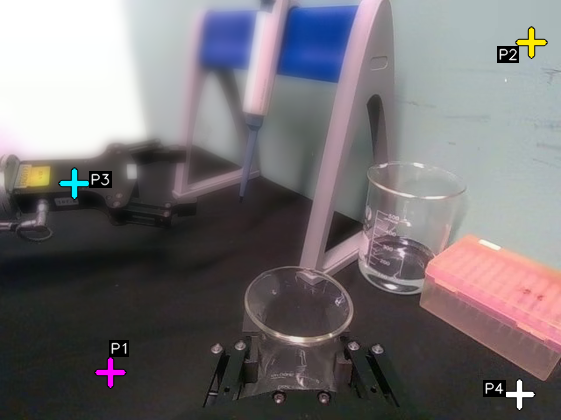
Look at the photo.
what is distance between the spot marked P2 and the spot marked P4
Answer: ~28.9 cm
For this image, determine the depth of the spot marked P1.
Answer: ~27.9 cm
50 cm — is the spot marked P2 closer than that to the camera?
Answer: yes
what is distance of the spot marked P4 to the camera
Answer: ~26.5 cm
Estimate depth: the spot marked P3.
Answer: ~30.1 cm
